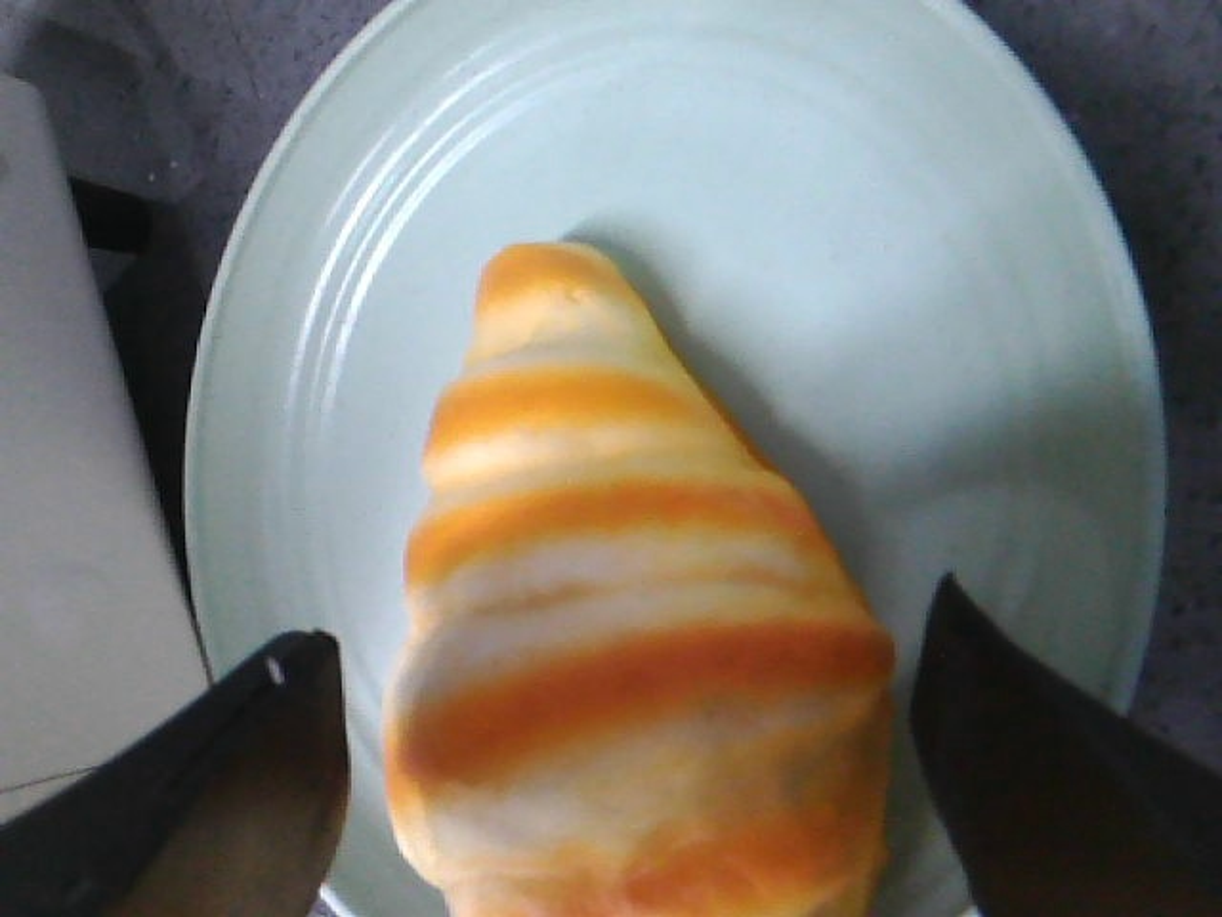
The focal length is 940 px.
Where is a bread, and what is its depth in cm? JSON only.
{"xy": [638, 707], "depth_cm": 11.4}
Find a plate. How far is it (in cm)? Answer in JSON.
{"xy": [863, 228], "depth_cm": 15.9}
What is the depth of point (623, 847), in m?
0.115
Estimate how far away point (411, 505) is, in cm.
21.7
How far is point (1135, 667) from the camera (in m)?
0.117
